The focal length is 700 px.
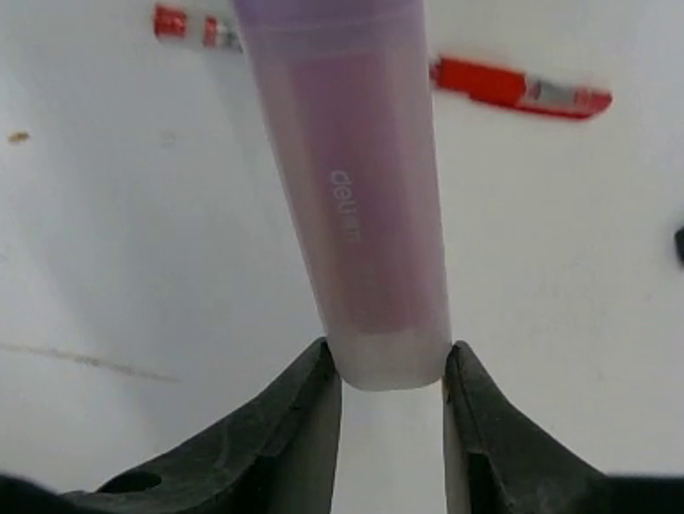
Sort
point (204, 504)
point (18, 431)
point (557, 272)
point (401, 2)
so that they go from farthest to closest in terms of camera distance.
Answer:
point (557, 272), point (18, 431), point (401, 2), point (204, 504)

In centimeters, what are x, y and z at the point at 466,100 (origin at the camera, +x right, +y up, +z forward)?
(4.2, 5.2, 22.8)

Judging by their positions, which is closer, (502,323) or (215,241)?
(215,241)

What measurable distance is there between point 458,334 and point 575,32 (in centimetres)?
12.5

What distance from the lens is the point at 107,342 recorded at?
24.4cm

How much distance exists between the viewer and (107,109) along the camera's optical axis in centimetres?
20.3

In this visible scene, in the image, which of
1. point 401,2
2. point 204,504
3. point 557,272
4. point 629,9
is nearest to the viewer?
point 204,504

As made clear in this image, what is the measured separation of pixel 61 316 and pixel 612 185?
20.3 cm

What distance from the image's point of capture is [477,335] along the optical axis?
0.287m

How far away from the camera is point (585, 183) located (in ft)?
0.850

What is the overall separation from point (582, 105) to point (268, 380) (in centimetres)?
15.4

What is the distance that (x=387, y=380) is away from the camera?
134 mm

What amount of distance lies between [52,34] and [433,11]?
106 mm

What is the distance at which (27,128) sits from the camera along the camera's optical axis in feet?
0.659

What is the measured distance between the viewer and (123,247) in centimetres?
22.7

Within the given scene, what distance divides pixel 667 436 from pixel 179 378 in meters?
0.268

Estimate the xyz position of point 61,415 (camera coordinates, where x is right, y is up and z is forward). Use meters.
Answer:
(-0.099, -0.056, 0.256)

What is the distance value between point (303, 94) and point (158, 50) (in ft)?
0.399

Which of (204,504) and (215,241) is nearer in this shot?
(204,504)

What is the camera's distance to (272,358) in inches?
10.47

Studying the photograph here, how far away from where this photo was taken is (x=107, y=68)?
0.648 ft

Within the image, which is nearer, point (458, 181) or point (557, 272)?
point (458, 181)

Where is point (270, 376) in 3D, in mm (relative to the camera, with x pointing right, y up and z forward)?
(-27, -46, 271)
